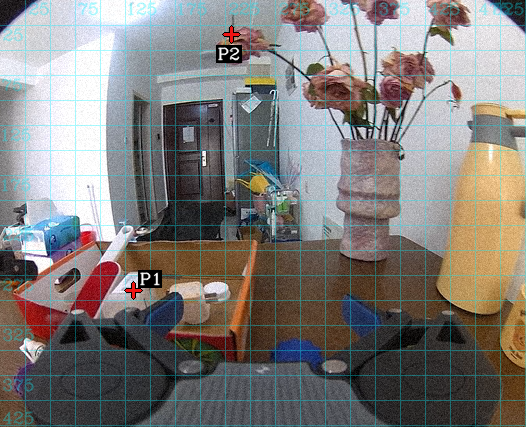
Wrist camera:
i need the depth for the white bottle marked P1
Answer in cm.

24.1cm

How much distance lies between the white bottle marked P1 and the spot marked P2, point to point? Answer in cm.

35.7cm

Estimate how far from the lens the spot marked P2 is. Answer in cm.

25.2cm

